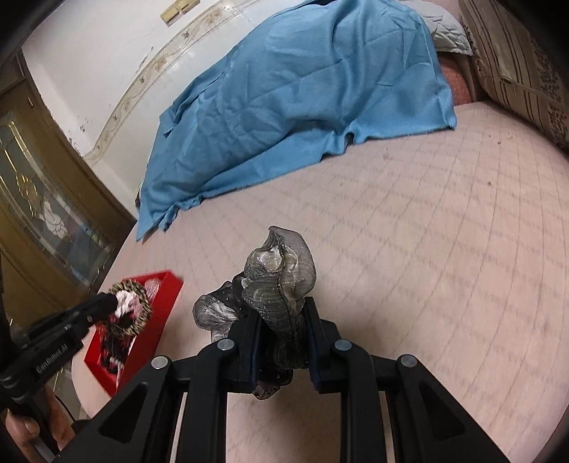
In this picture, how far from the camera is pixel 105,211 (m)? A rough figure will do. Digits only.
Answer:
1.01
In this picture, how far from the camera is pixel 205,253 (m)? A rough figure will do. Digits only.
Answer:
0.37
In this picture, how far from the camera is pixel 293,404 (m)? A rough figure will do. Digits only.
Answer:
0.14
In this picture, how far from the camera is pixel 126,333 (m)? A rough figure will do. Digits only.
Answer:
0.15
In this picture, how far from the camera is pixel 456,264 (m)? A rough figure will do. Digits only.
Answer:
0.14
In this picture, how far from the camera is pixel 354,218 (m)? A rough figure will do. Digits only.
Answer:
0.25
